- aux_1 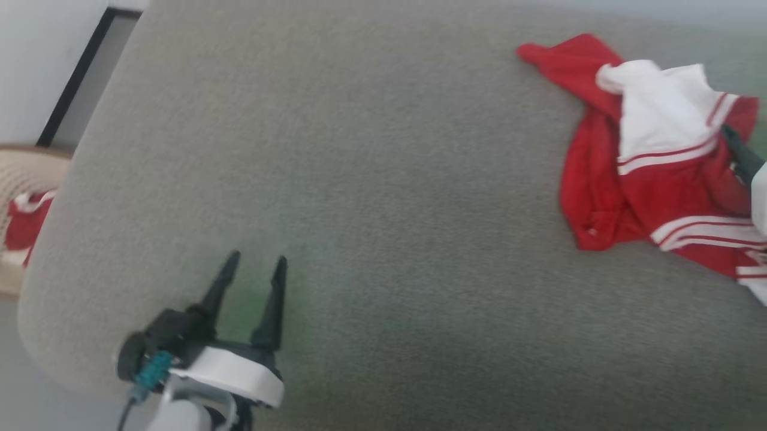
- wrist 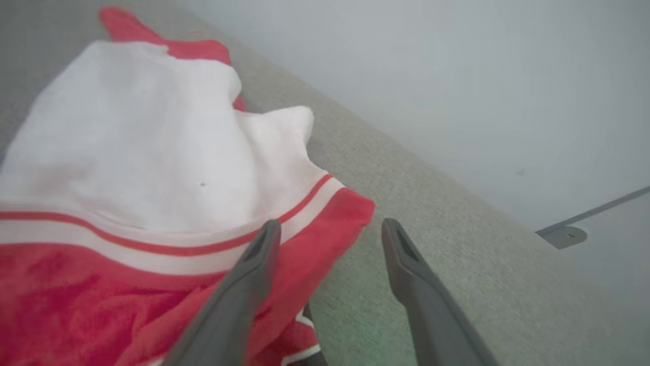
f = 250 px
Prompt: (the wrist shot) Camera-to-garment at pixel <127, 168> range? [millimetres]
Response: 156 millimetres.

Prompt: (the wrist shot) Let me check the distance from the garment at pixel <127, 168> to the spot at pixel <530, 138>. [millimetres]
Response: 438 millimetres.

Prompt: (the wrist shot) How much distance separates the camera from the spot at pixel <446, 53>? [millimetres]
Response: 305 millimetres.

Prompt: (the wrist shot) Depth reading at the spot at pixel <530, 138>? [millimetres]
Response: 328 millimetres.

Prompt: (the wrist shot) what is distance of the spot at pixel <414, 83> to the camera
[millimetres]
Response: 348 millimetres.

